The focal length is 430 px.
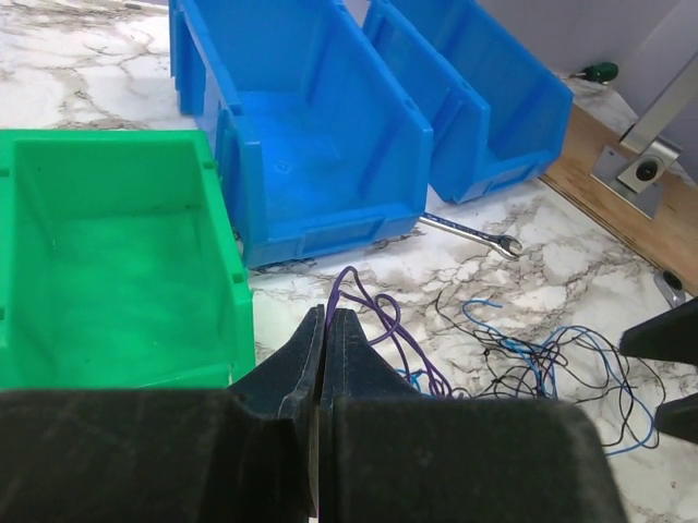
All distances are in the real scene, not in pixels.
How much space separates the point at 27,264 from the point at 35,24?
324 mm

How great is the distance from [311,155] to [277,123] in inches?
2.02

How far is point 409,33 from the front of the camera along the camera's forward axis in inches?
16.10

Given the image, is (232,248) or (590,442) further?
(232,248)

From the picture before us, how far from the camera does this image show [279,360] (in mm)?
96

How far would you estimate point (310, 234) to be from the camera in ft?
1.03

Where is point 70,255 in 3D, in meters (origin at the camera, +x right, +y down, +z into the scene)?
(-0.199, -0.008, 0.298)

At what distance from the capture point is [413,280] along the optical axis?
0.39m

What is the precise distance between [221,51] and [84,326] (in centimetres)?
27.7

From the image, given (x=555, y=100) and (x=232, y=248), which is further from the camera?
(x=555, y=100)

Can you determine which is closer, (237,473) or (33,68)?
(237,473)

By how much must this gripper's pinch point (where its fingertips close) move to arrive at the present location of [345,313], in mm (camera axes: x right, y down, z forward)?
(4, -4, -12)

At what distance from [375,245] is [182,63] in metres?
0.23

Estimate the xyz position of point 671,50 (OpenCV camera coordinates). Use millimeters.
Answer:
(551, -373, 730)

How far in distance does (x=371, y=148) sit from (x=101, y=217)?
0.23 m

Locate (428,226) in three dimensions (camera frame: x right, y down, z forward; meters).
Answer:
(0.077, -0.041, 0.432)

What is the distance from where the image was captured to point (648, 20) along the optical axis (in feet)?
2.38

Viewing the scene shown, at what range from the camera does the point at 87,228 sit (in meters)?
0.31

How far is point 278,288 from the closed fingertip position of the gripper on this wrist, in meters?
0.20

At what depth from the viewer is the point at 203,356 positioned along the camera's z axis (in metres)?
0.29

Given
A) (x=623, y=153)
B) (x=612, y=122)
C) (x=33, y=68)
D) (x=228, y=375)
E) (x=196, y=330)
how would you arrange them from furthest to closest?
(x=612, y=122) → (x=623, y=153) → (x=33, y=68) → (x=196, y=330) → (x=228, y=375)

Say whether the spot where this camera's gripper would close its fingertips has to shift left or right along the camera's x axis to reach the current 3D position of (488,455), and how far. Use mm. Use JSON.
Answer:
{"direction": "right", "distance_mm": 16}

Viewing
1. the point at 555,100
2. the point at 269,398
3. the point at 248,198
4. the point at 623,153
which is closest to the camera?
the point at 269,398

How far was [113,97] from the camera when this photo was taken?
39.4 cm

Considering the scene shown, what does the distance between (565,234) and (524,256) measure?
0.09 meters

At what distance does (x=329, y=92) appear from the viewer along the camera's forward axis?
430 mm

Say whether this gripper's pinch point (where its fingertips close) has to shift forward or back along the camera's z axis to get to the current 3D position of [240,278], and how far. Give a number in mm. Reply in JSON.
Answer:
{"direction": "forward", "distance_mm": 96}
